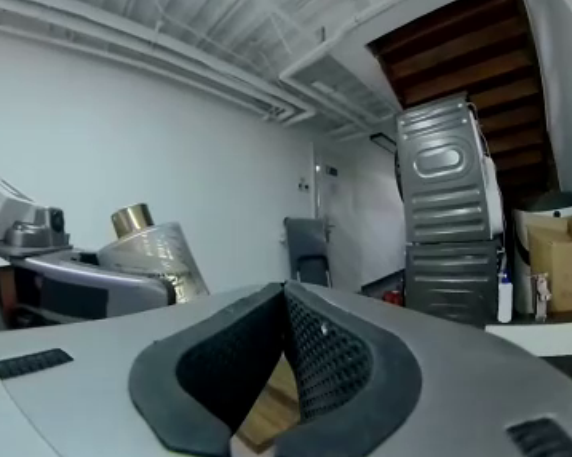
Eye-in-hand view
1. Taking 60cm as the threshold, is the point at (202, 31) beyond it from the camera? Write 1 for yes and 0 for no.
1
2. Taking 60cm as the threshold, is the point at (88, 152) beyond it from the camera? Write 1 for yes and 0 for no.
1
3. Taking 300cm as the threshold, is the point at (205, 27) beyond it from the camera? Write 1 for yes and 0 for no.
0
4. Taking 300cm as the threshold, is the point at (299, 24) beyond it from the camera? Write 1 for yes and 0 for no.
0
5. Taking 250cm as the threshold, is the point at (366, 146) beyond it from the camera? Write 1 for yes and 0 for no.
1
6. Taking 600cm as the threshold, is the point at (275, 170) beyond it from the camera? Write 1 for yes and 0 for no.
0
